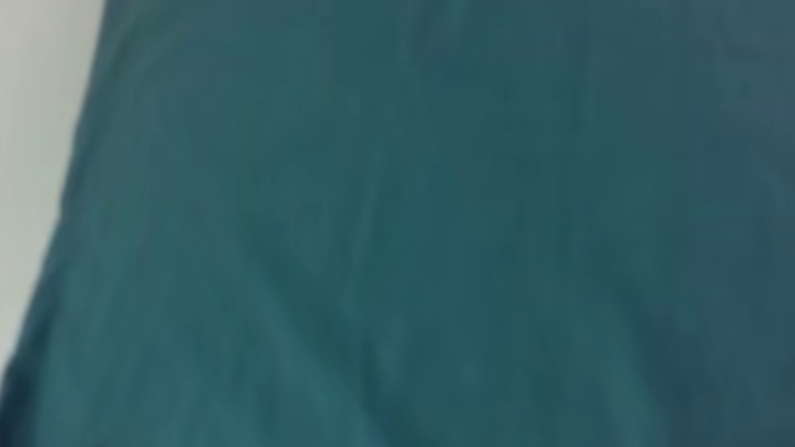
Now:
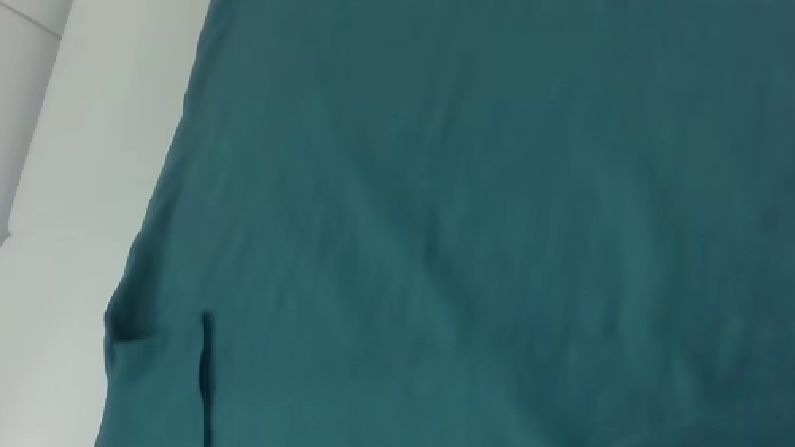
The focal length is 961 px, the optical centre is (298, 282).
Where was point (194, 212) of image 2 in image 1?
[77, 329]
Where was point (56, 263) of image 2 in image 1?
out of view
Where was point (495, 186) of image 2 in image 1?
[441, 320]
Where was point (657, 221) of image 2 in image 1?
[645, 375]
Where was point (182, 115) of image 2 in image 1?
[55, 215]
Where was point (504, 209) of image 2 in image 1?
[455, 348]
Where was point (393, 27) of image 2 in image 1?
[303, 128]
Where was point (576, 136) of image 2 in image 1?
[534, 266]
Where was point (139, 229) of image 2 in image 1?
[9, 348]
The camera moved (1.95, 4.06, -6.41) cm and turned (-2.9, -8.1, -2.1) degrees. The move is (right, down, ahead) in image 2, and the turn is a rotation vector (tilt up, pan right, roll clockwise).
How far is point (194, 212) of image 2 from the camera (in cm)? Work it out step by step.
In image 1: (77, 329)
Lens distortion: small
Corrected for the turn = (77, 329) rotated by (2.9, 8.1, 2.1) degrees = (216, 274)
Shift in y = 274 − 212 = 62 px
Pixels from centre = 274 − 282 = -8 px
Depth = (focal length × move down − pixels from centre × move ahead) / shift = (961 × 4.06 − (-8) × (-6.41)) / 62 = (3901.66 − 51.28) / 62 = 3850.38 / 62 = 62.1 cm
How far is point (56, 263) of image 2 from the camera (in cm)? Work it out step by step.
In image 1: out of view, so can't triangulate
Depth ≈ 77.2 cm
